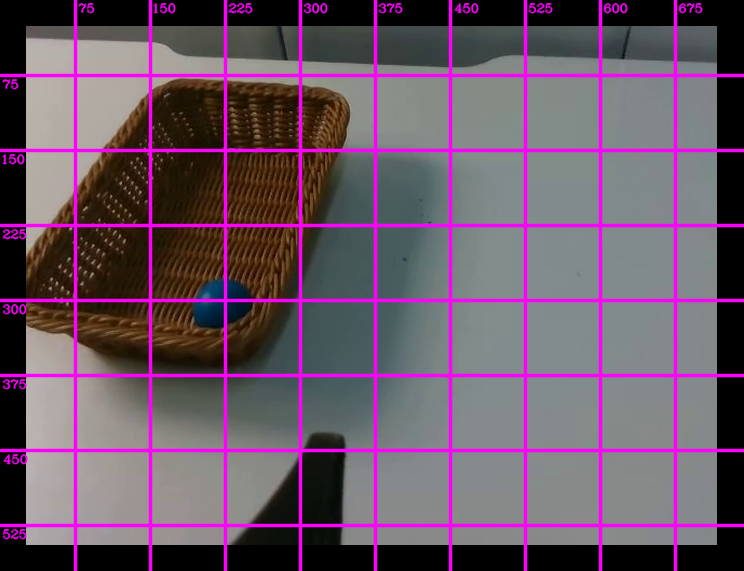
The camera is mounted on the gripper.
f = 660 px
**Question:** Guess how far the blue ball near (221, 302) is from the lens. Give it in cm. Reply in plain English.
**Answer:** Around 45.3 centimetres.

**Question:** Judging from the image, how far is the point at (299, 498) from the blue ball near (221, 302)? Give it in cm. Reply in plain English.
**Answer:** It's about 37.5 centimetres.

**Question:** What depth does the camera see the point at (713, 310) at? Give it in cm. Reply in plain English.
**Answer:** The depth is 47.7 centimetres.

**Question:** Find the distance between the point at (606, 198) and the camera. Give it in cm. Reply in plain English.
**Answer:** About 56.2 centimetres from the camera.

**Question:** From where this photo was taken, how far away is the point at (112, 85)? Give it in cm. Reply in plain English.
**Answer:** Its depth is about 72.9 centimetres.

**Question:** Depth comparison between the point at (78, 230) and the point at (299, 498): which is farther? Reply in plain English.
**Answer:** The point at (78, 230) is more distant.

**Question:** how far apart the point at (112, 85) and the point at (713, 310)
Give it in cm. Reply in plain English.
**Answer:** Estimated: 63.5 centimetres.

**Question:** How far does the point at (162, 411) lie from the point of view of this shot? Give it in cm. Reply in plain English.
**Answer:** That's 45.5 centimetres.

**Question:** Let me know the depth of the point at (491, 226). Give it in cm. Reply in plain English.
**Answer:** Roughly 54.9 centimetres.

